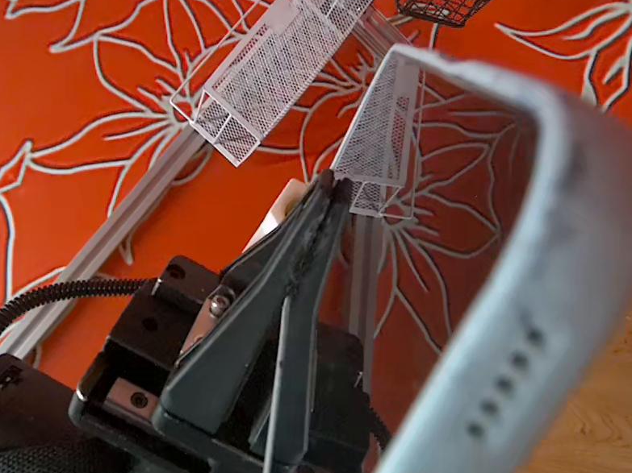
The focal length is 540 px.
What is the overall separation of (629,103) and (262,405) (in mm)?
645

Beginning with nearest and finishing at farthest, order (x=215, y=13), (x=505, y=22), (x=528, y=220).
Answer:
(x=528, y=220) < (x=505, y=22) < (x=215, y=13)

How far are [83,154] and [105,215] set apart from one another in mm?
79

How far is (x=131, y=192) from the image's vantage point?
0.678 m

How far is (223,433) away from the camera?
17.2 cm

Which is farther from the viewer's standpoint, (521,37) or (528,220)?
(521,37)

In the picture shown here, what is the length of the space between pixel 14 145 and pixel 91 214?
0.402 feet

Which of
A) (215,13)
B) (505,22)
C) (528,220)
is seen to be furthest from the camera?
(215,13)

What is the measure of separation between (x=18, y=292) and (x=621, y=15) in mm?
738

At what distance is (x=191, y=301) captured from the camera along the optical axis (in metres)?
0.206

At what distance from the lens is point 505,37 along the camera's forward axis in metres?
0.694

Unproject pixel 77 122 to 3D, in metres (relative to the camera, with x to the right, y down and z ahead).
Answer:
(-0.310, -0.139, 0.682)

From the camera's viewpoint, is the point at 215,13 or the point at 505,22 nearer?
the point at 505,22

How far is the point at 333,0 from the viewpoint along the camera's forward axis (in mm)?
667

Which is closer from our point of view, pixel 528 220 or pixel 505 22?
pixel 528 220

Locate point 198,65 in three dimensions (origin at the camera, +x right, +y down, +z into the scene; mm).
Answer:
(-164, -224, 739)

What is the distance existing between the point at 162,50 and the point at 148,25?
1.46 inches

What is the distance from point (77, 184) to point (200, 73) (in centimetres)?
21.6

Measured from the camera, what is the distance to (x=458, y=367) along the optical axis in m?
0.047

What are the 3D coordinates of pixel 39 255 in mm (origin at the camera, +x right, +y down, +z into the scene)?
(-341, 21, 653)

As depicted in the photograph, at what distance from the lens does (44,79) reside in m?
0.674

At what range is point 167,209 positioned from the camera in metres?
0.705

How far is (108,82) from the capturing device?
2.291 feet
